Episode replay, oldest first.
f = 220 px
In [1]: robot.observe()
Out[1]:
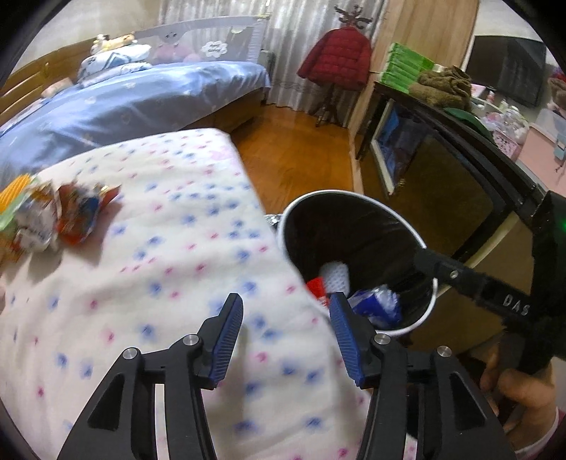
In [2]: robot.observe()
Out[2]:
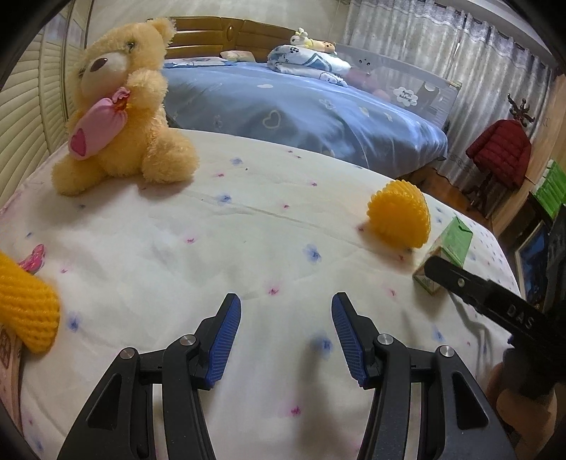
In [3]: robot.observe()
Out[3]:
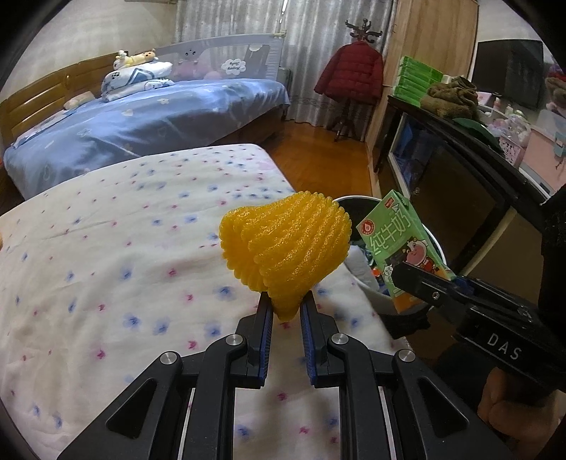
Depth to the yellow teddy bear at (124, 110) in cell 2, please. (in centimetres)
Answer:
Around 13.4 cm.
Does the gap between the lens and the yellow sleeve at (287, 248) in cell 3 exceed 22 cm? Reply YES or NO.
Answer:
NO
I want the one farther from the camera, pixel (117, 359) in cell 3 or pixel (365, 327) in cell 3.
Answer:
It's pixel (365, 327) in cell 3.
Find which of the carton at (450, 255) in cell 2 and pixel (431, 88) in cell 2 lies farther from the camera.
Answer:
Pixel (431, 88) in cell 2 is the farther one.
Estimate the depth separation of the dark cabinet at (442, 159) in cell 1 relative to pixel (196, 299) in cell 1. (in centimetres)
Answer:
Around 23.0 cm, I think.
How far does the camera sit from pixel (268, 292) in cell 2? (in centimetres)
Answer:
Maybe 14.8 cm.
